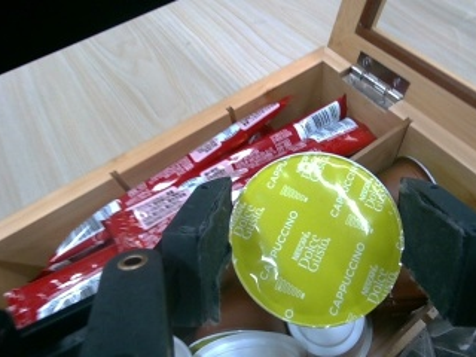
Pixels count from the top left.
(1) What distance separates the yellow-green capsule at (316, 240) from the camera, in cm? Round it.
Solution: 8 cm
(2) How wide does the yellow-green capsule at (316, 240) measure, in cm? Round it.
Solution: 5 cm
